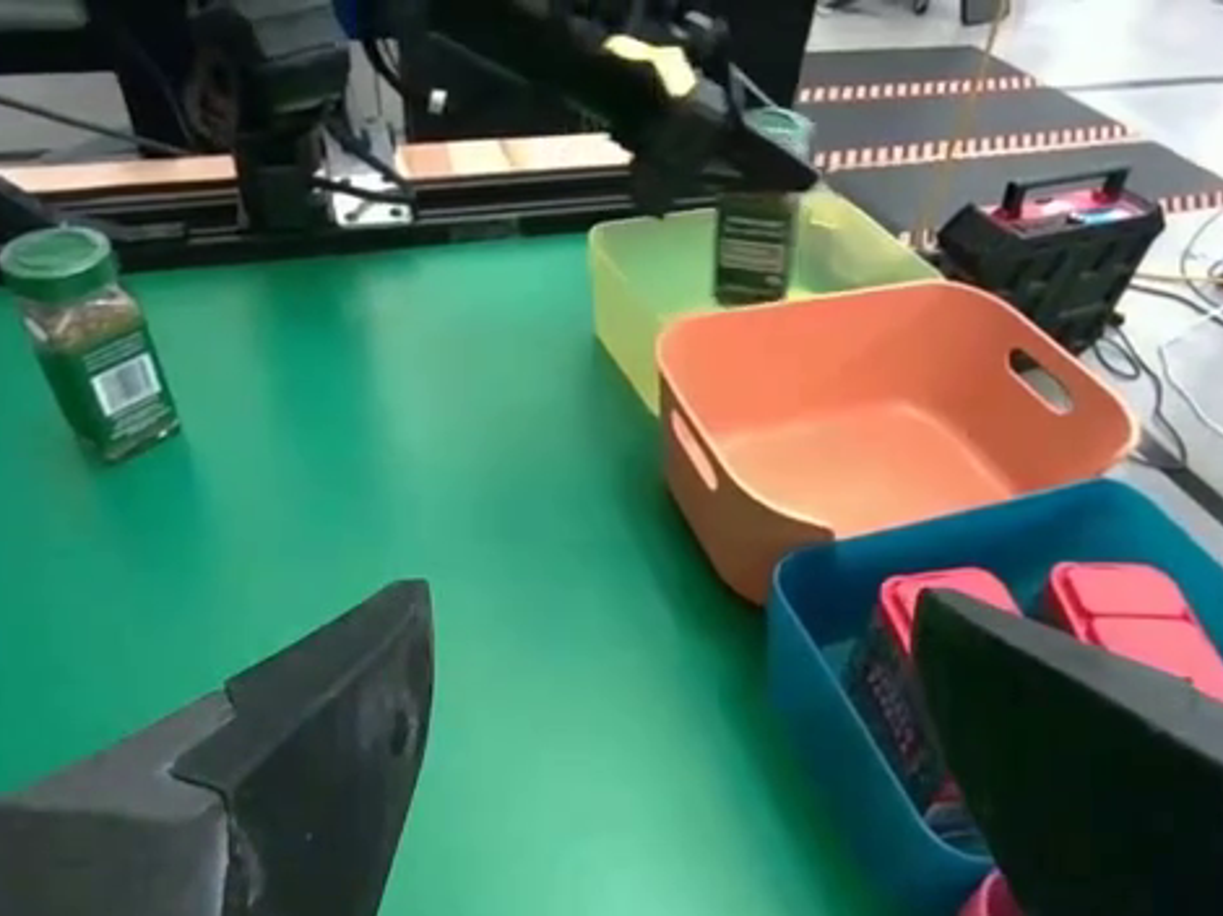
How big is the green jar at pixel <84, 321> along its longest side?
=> roughly 11.4 centimeters
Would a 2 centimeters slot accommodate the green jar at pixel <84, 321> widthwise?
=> no
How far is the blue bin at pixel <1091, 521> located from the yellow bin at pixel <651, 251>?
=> roughly 30.1 centimeters
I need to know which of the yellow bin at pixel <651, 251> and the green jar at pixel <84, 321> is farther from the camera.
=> the yellow bin
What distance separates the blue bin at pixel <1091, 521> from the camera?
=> roughly 38.2 centimeters
